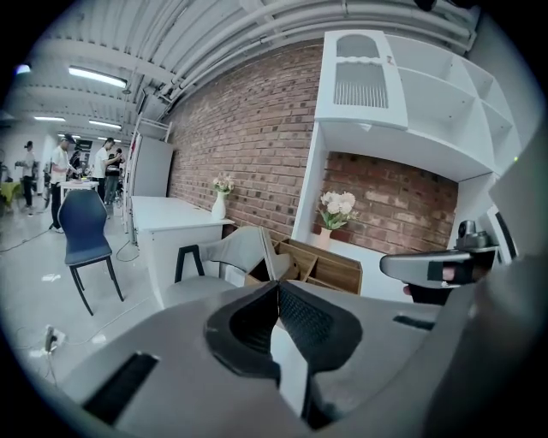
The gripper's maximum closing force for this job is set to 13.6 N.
**Question:** Estimate the distance that separates the container near (320,267) and the point at (318,104).
**Answer:** 506 mm

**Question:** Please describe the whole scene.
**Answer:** A gripper's dark jaws are in the foreground of a bright room with a brick-patterned wall, white furniture, chairs and vases of flowers. A wooden organiser sits near the middle, and several people stand in the background on the left under ceiling lights.

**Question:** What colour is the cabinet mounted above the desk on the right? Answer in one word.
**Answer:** White

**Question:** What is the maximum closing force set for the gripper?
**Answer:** The maximum closing force is set to 13.6 N.

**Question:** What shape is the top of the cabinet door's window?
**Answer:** The top of the window is curved in an arch.

